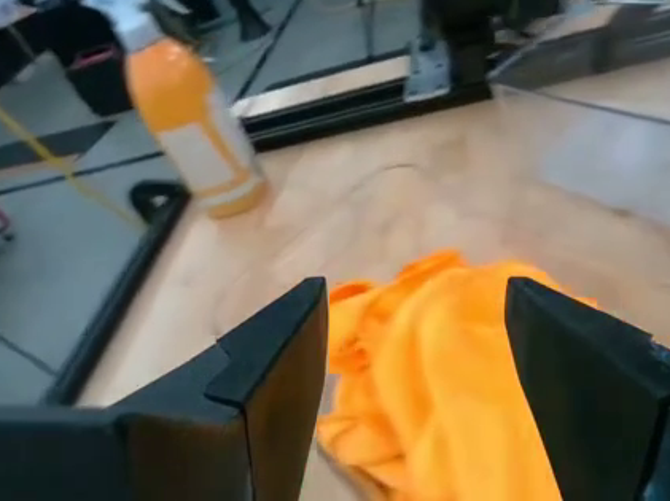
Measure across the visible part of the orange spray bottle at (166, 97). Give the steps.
True size ≈ 8.0 cm
Edge pixels: (139, 112), (211, 75)
Apparent size = √((211 − 139)² + (112 − 75)²) = 81 px
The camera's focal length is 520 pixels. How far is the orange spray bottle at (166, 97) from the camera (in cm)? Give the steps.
Distance = focal length × true size / apparent size = 520 × 8.0 / 81 = 51.4 cm
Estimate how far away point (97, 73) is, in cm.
376.8
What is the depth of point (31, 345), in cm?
208.6
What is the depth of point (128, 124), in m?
3.725
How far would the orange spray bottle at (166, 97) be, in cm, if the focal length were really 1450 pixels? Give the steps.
Distance = focal length × true size / apparent size = 1450 × 8.0 / 81 = 143.2 cm
